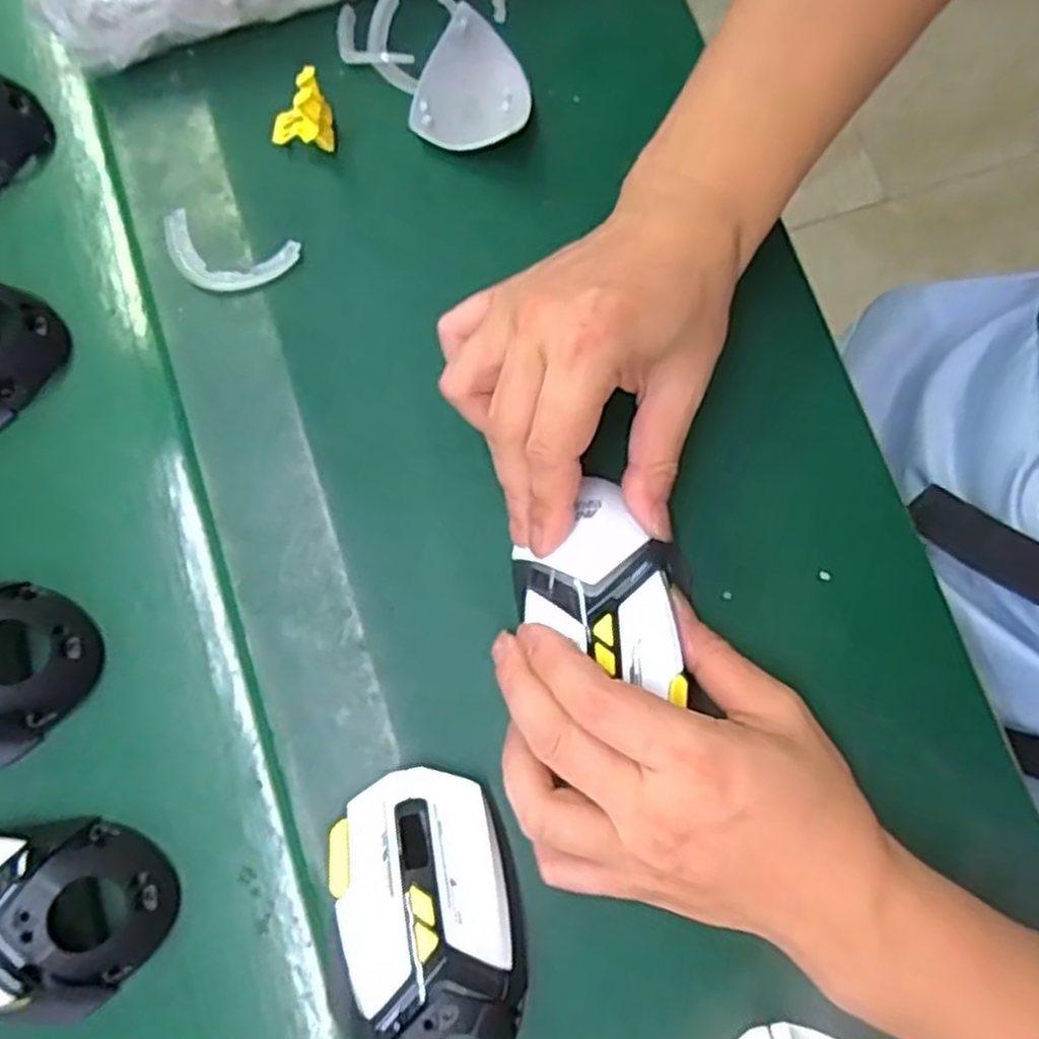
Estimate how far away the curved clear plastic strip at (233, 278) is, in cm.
37.2
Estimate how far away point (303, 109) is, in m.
0.364
